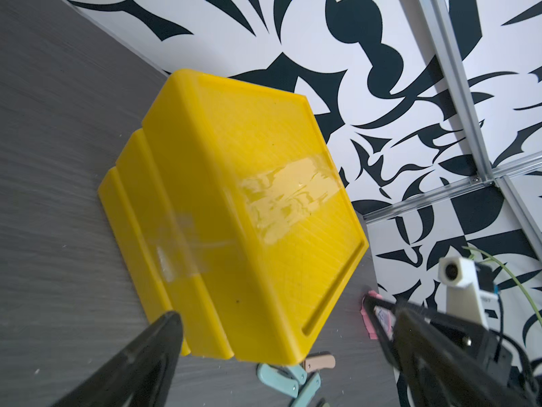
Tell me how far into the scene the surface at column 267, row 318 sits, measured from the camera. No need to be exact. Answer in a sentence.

Measured from the camera, the surface at column 267, row 318 is 15 cm away.

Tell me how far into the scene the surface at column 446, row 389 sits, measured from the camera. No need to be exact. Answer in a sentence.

Measured from the camera, the surface at column 446, row 389 is 7 cm away.

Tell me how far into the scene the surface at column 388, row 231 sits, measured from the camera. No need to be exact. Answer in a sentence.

Measured from the camera, the surface at column 388, row 231 is 88 cm away.

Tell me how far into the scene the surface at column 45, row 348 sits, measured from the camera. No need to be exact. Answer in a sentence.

Measured from the camera, the surface at column 45, row 348 is 23 cm away.

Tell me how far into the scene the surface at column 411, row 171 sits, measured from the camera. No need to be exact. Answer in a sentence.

Measured from the camera, the surface at column 411, row 171 is 71 cm away.

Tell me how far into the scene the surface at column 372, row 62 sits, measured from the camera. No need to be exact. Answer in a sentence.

Measured from the camera, the surface at column 372, row 62 is 44 cm away.

